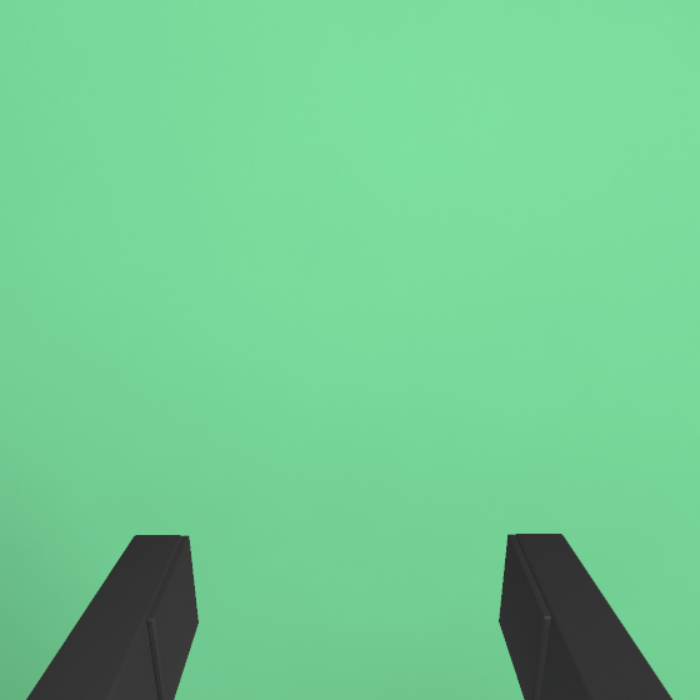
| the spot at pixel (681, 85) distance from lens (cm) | 8 |
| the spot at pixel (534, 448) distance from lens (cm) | 10 |
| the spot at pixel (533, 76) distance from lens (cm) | 8 |
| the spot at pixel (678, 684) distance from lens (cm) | 12 |
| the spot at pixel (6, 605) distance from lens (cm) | 11 |
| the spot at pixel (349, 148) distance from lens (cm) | 8 |
